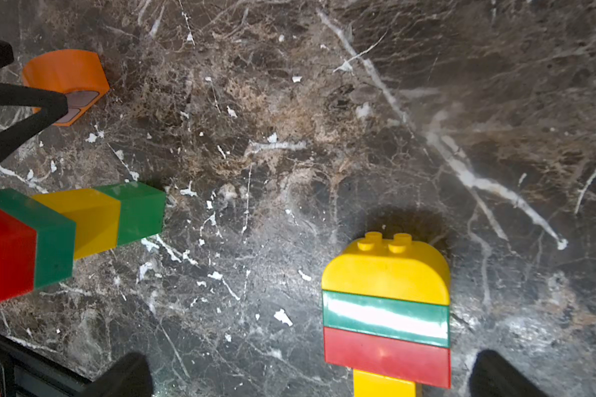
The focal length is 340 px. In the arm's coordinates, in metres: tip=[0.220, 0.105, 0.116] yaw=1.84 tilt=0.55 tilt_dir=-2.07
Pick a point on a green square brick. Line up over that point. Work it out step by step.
Green square brick: pixel (53, 226)
Going straight down, the gripper lands at: (376, 275)
Gap right in the image ≈ -0.159 m
Gap up in the image ≈ 0.017 m
Image right, in the arm's axes = (cos(yaw), sin(yaw)) = (cos(1.84), sin(1.84)) = (-0.266, 0.964)
Image up, in the arm's axes = (-sin(yaw), cos(yaw)) = (-0.964, -0.266)
Move = gap right * image right + gap up * image up = -0.159 * (-0.266, 0.964) + 0.017 * (-0.964, -0.266) = (0.026, -0.158) m
Target = tip + move = (0.220, 0.105) + (0.026, -0.158) = (0.246, -0.053) m
Distance to move = sqrt(0.026^2 + (-0.158)^2) = 0.160 m
Already lined up (within 0.02 m)? 0.160 >= 0.02, so no
